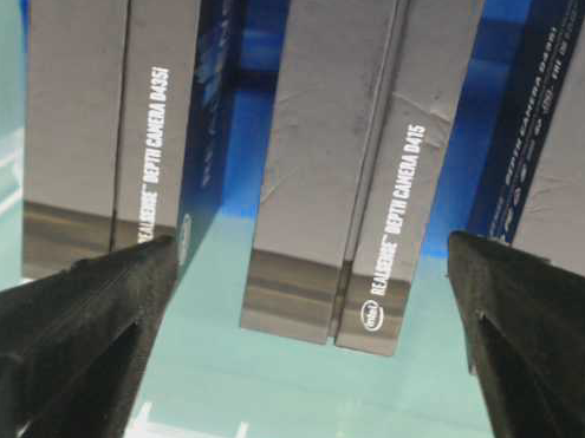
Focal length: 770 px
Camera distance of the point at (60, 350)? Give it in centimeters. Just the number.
9.6
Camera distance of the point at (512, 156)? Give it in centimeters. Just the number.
26.6
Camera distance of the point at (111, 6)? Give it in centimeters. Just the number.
23.2
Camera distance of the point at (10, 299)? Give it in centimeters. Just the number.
10.3
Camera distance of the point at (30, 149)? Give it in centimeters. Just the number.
25.3
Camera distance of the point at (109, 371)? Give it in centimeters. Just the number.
13.1
